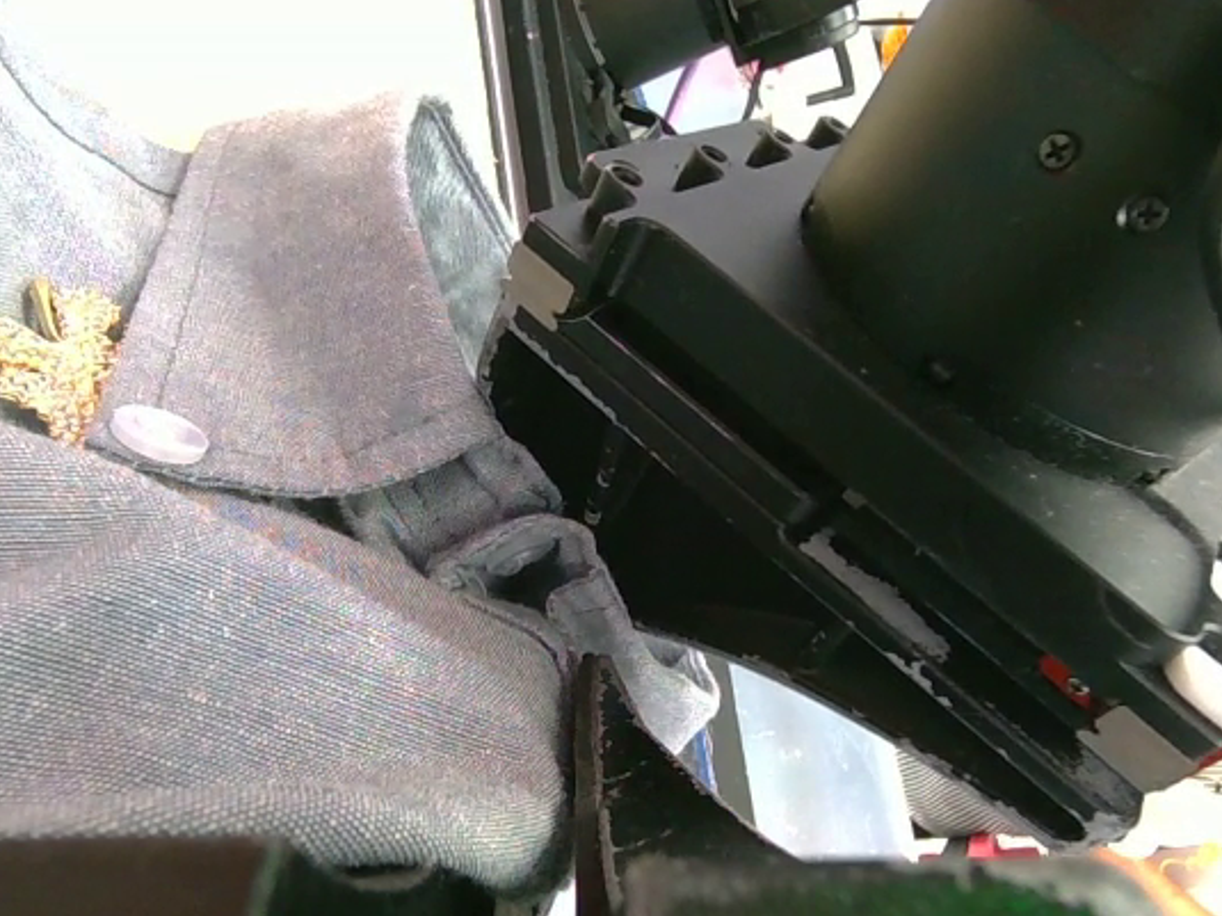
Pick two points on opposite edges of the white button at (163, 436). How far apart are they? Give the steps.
Actual size ~ 1.4 cm
Edge pixels: (109, 423), (207, 447)
Size in pixels = sqrt((207 - 109)**2 + (447 - 423)**2) = 101 px
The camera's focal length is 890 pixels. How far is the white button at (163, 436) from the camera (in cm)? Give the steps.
Depth = focal length * actual size / size in pixels = 890 * 1.4 / 101 = 12.3 cm
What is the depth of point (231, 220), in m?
0.15
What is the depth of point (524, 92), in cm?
35.3
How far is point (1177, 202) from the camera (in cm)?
7.6
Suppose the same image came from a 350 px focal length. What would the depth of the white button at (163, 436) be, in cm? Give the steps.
Depth = focal length * actual size / size in pixels = 350 * 1.4 / 101 = 4.9 cm
